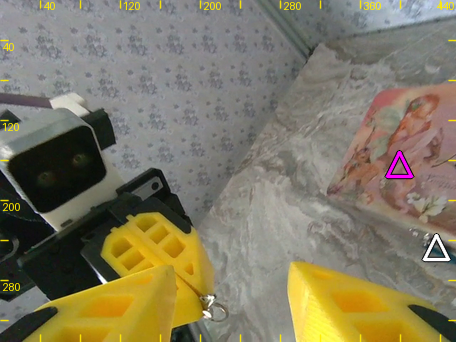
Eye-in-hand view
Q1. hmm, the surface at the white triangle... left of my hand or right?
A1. Right.

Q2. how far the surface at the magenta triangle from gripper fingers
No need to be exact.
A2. About 306 mm.

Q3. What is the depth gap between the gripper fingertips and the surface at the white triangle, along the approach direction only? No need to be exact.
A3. About 157 mm.

